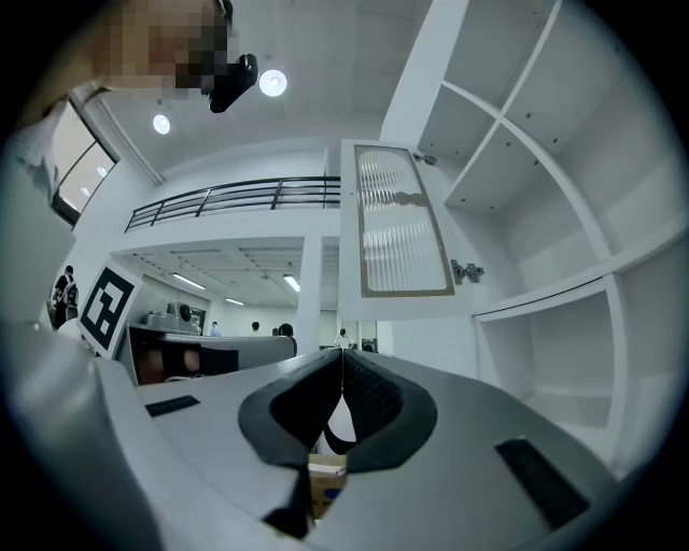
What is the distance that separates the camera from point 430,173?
1.510ft

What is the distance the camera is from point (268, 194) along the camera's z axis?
2.332 metres

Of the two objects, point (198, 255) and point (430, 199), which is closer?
point (430, 199)

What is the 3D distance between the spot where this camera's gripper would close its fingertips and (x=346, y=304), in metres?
0.202

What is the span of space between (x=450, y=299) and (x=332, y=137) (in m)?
3.820

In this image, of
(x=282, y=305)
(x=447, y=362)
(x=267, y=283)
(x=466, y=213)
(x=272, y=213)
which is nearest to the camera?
(x=466, y=213)

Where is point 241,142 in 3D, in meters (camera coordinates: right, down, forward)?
(-2.253, -2.848, 2.630)

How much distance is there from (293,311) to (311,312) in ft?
12.433

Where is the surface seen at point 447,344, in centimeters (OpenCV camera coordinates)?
(49.8, 35.2, 67.5)

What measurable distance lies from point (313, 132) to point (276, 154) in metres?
0.965

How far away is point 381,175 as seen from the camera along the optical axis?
0.444 m

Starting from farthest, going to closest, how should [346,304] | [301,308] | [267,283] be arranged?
1. [267,283]
2. [301,308]
3. [346,304]

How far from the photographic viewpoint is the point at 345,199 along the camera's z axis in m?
0.405

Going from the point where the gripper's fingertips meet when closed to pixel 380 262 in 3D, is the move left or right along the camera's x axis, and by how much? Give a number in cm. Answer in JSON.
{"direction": "right", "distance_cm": 8.4}

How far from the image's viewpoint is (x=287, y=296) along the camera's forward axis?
4496 millimetres

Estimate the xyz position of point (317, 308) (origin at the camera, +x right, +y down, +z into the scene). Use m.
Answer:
(-0.281, 0.364, 1.615)

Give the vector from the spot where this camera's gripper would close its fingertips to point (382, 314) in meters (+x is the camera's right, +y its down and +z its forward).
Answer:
(0.080, 0.028, 0.194)

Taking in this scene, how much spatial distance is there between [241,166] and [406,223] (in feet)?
13.435

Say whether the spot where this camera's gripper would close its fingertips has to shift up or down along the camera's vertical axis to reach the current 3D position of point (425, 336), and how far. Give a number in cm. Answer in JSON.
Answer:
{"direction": "down", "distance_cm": 33.5}

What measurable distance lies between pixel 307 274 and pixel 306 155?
289.9 centimetres

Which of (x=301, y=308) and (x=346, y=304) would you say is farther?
(x=301, y=308)

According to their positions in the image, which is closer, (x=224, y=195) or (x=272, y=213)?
(x=272, y=213)

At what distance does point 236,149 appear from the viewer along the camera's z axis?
2.707 meters

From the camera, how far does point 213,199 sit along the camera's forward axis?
7.551ft

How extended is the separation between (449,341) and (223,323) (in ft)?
20.489

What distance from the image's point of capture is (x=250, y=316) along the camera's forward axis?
4835 mm

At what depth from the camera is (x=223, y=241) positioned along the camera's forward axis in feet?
6.343
